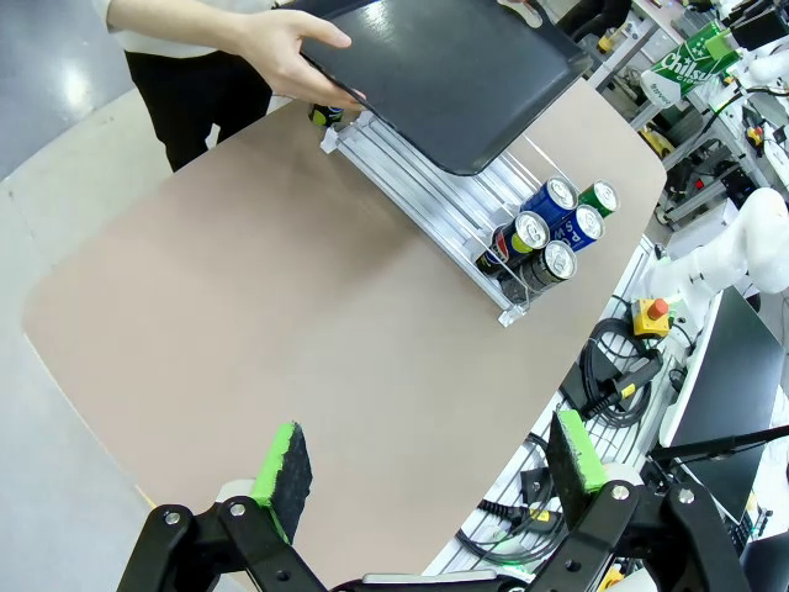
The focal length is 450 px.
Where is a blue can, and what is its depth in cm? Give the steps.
Location: (555, 202)
Edges: (538, 191), (565, 217)
Apparent size = √((565 - 538)² + (217 - 191)²) = 37 px
Actual size ≈ 4.9 cm
Distance = focal length · actual size / apparent size = 450 · 4.9 / 37 = 59.6 cm
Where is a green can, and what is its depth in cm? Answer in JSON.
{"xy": [600, 196], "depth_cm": 58.1}
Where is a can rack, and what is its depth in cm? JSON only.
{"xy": [459, 210], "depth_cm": 66.1}
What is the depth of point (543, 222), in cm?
54.7
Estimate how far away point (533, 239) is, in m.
0.532
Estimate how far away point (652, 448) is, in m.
0.835
